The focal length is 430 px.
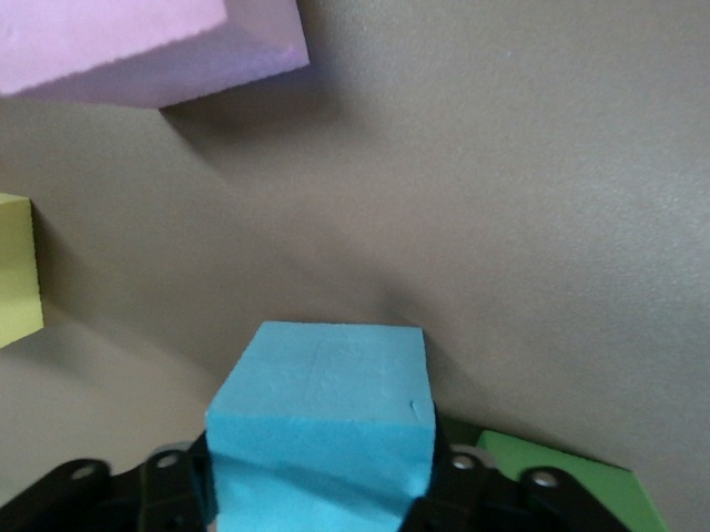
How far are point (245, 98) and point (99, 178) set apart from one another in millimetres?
69

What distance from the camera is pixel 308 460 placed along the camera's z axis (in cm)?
11.7

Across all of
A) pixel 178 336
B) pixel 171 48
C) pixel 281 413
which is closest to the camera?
pixel 171 48

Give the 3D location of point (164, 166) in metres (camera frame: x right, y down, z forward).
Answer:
(-0.073, -0.039, 0.160)

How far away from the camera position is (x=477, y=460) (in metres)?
0.114

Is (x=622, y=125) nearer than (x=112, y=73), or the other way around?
(x=112, y=73)

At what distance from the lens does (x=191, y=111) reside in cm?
15.2

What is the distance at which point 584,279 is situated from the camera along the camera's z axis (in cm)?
14.8

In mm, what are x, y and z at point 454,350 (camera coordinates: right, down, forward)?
(36, 30, 164)

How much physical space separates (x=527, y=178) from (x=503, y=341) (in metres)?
0.060

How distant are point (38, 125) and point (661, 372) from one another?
9.84 inches

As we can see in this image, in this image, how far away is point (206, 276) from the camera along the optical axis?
172mm

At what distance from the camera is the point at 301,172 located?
0.153 metres

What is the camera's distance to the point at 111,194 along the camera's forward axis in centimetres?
16.8

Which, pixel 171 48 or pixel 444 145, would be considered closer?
pixel 171 48

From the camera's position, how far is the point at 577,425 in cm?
16.5

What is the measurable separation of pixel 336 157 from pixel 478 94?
50 mm

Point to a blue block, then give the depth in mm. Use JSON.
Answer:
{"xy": [318, 426], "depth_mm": 113}
